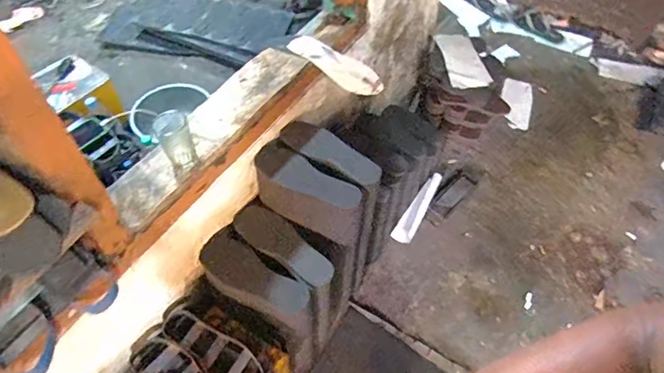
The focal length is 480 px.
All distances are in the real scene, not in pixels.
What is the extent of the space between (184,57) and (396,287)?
1.28 metres

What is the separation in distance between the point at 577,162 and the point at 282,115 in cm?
121.8

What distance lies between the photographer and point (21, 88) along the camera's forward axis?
567 millimetres

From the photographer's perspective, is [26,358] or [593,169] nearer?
[26,358]

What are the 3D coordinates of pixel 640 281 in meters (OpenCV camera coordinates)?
(0.973, 0.299, 1.525)

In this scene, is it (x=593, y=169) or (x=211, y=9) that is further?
(x=211, y=9)

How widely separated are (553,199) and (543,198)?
3.5 cm

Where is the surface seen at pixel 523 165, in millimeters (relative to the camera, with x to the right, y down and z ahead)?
(699, -77, 1762)

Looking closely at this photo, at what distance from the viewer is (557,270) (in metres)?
1.53

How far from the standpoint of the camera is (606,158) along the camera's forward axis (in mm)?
1771

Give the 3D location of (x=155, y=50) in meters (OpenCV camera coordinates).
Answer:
(-0.746, -0.573, 2.040)

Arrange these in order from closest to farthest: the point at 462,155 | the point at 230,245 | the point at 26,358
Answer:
1. the point at 26,358
2. the point at 230,245
3. the point at 462,155

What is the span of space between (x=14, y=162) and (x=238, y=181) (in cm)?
53.9

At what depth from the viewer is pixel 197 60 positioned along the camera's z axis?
198.6cm

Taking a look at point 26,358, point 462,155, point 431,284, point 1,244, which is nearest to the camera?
point 1,244

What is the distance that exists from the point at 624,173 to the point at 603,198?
0.474 ft

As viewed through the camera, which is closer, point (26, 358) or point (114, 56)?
point (26, 358)

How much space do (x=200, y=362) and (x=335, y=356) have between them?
46.8 cm

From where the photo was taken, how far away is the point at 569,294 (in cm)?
148.6

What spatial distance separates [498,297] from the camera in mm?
1449

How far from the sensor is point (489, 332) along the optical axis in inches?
55.15

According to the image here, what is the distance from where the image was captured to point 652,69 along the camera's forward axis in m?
2.01

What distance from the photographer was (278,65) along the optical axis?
1102 mm
